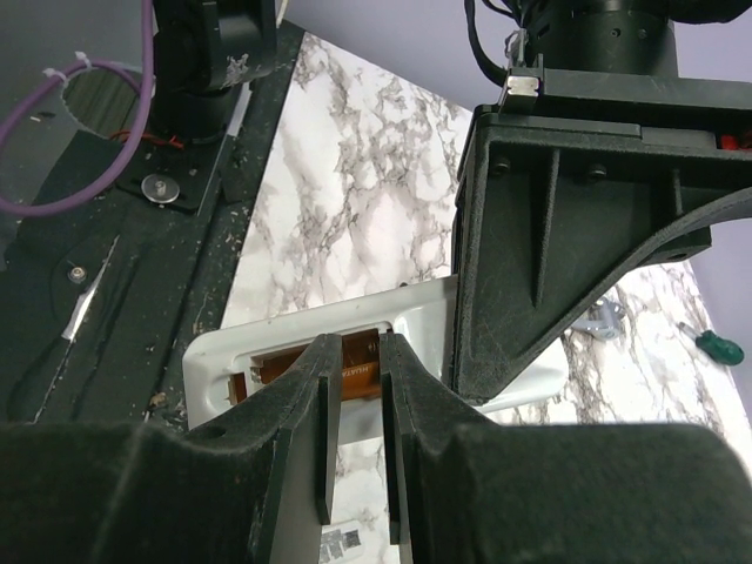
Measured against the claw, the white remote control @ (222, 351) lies left.
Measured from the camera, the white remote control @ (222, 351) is 15.8 cm away.
